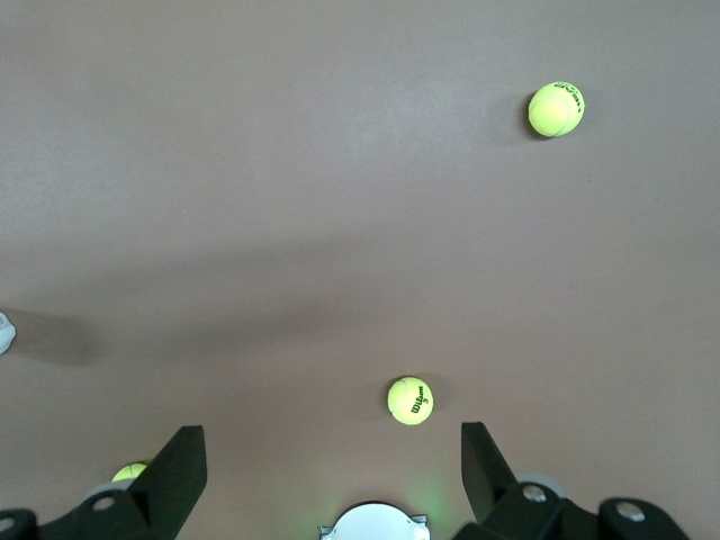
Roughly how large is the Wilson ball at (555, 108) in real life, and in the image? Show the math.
Actual span: about 6.5 cm
Edges: (544, 86), (567, 132)
Span in pixels = sqrt((567 - 544)^2 + (132 - 86)^2) = 51 px
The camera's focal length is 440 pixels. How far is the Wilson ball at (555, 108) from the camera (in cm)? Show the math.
Distance from the camera = focal length * actual span / span in pixels = 440 * 6.5 / 51 = 56.1 cm
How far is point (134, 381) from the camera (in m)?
0.679
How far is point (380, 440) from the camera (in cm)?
70.6
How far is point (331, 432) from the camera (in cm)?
70.2
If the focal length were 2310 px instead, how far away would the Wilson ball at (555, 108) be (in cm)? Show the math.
Distance from the camera = focal length * actual span / span in pixels = 2310 * 6.5 / 51 = 294.4 cm
